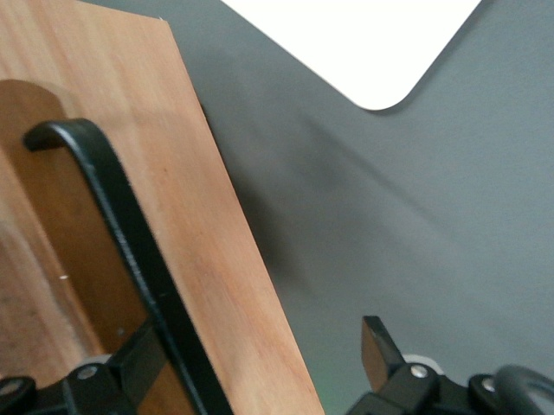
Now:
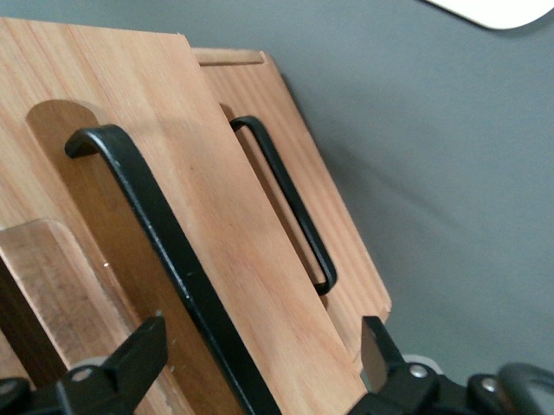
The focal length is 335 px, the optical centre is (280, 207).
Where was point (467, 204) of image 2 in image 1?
[340, 242]
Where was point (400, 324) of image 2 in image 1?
hidden
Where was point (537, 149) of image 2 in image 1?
[389, 207]
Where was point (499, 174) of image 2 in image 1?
[362, 222]
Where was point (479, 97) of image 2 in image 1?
[350, 158]
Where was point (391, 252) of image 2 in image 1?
[282, 274]
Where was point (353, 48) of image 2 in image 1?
[257, 98]
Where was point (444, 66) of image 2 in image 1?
[326, 128]
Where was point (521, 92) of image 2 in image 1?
[379, 160]
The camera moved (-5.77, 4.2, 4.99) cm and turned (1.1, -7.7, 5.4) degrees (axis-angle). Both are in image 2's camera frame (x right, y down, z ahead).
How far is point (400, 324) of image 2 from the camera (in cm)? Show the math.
In image 1: hidden, so can't triangulate
Depth ~ 41.1 cm
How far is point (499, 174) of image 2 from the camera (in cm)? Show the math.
In image 1: (362, 222)
Lens distortion: small
Without the rotation = (362, 222) rotated by (-1.1, 7.7, -5.4) degrees = (413, 219)
Parallax in x = 413 - 499 = -86 px
Pixels from centre = 413 - 280 = 133 px
Depth = (focal length * move right - pixels from centre * move ahead) / parallax = (335 * (-5.77) - 133 * 4.99) / (-86) = (-1932.95 - 663.67) / (-86) = -2596.62 / (-86) = 30.2 cm
